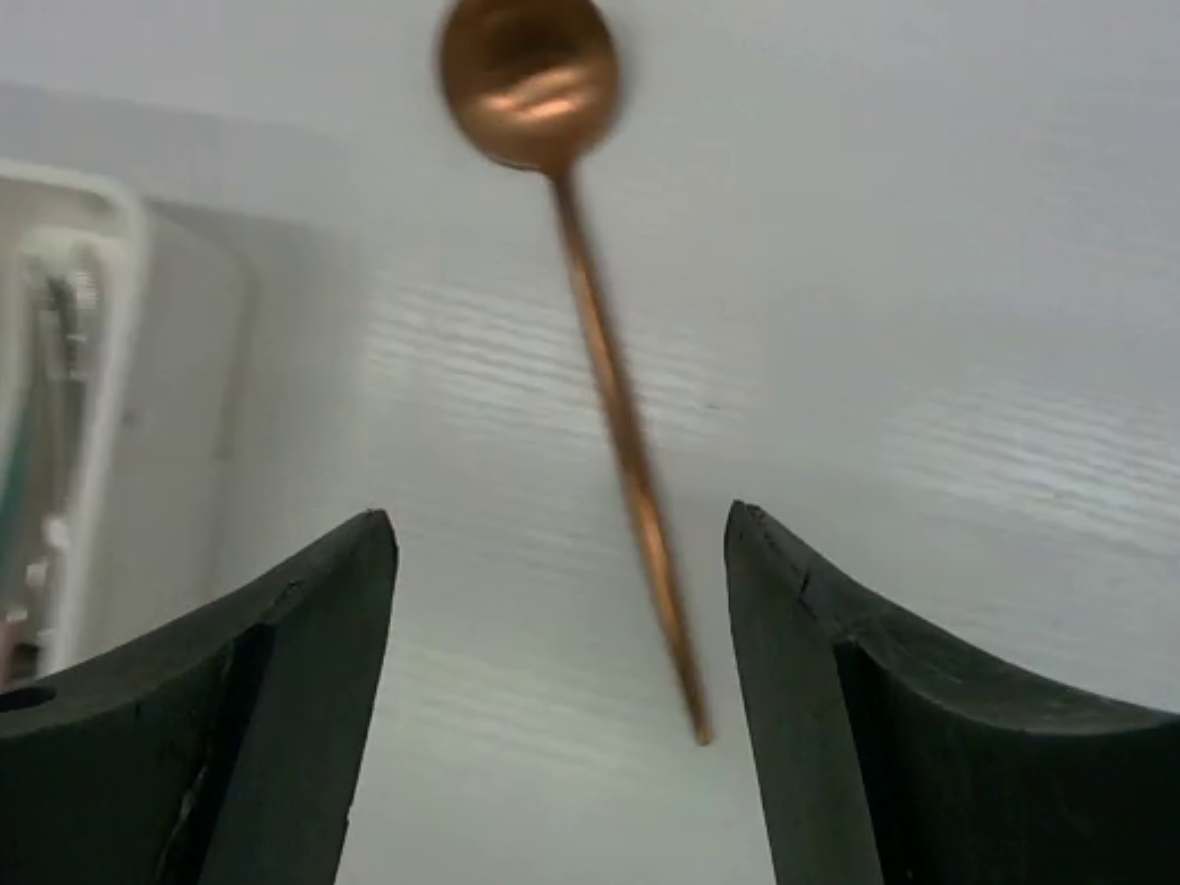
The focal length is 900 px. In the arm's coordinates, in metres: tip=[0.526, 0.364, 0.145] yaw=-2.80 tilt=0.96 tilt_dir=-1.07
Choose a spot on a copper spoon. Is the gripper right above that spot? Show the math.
Copper spoon: at (527, 51)
Spot straight below the gripper: (654, 502)
Offset right in the image ≈ -0.026 m
Offset up in the image ≈ 0.117 m
Image right, in the arm's axes = (cos(yaw), sin(yaw)) = (cos(-2.80), sin(-2.80)) = (-0.942, -0.335)
Image up, in the arm's axes = (-sin(yaw), cos(yaw)) = (0.335, -0.942)
Move = offset right · image right + offset up · image up = -0.026 · (-0.942, -0.335) + 0.117 · (0.335, -0.942) = (0.064, -0.102) m
Target = tip + move = (0.526, 0.364) + (0.064, -0.102) = (0.590, 0.262) m
Length of the move = √(0.064² + (-0.102)²) = 0.120 m
Lined up (within 0.02 m)? 0.120 ≥ 0.02, so no
